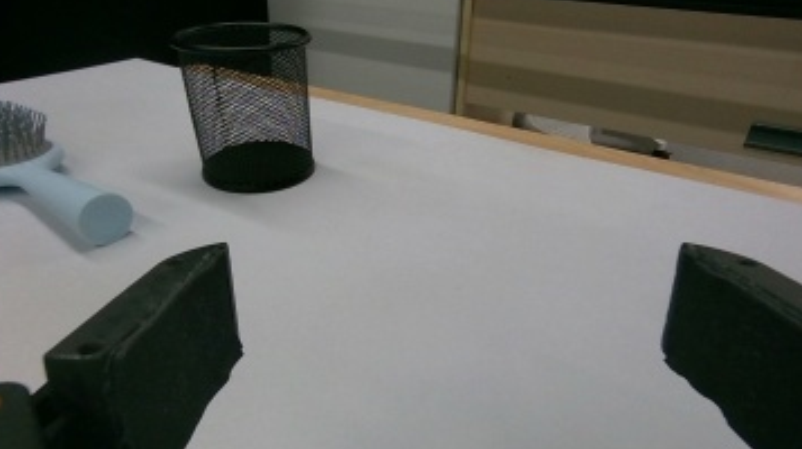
<question>In a left-right mirrored copy of the photo, which side of the cup is the handle on, left or right?</question>
<answer>Right.</answer>
<question>If you rotated this photo by 180 degrees, would the cup be the higher of the two, compared with the handle?</question>
<answer>No.</answer>
<question>Which is nearer the right edge of the frame, the handle or the cup?</question>
<answer>The cup.</answer>
<question>If the picture were mirrored top-to-bottom, would the cup then sit nearer the top edge than the handle?</question>
<answer>No.</answer>
